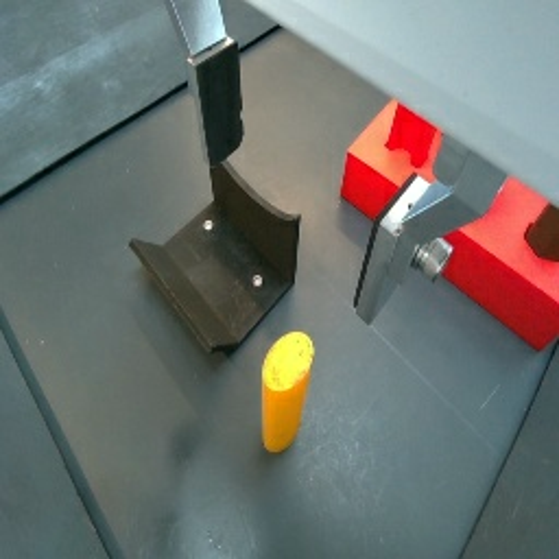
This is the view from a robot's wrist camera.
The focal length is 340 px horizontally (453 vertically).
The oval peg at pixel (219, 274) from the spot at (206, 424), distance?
~11.1 centimetres
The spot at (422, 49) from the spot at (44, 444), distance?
~31.0 centimetres
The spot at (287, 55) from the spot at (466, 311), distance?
~38.6 centimetres
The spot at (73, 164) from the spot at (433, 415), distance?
~44.9 centimetres
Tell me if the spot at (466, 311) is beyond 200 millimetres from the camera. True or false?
true
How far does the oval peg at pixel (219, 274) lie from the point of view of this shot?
~34.0 centimetres
